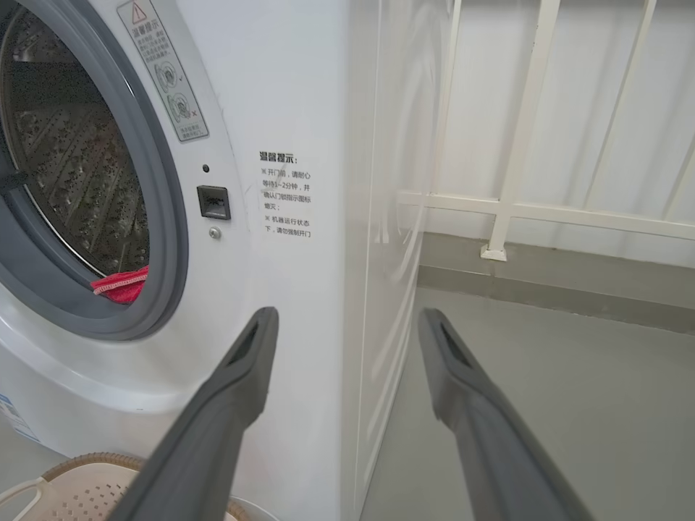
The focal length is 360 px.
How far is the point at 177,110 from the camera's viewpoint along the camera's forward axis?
212 mm

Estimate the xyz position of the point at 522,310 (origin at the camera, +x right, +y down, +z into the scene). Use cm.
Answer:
(46.7, 13.4, 96.6)

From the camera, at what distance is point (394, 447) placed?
577mm

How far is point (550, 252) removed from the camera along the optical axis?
3.750ft

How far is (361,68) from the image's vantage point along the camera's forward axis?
17.2cm

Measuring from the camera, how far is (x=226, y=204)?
0.752 feet

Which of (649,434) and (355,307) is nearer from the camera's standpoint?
(355,307)

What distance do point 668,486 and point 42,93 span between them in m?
1.082

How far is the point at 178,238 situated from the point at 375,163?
0.509 feet

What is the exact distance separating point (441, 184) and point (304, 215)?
967 millimetres

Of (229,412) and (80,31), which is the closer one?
(229,412)

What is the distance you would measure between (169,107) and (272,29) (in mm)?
95

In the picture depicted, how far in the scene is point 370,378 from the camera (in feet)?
1.115

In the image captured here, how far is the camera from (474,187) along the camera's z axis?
1.071 meters

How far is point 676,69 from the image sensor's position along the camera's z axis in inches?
32.80

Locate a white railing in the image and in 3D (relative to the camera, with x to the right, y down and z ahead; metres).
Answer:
[525, 145], at (0.443, -0.289, 0.896)

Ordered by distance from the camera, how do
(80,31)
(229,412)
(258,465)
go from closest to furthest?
(229,412), (80,31), (258,465)

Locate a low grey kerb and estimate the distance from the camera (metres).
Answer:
[598, 297], 0.959 metres

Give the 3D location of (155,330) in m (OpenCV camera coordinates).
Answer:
(-0.180, 0.066, 0.321)
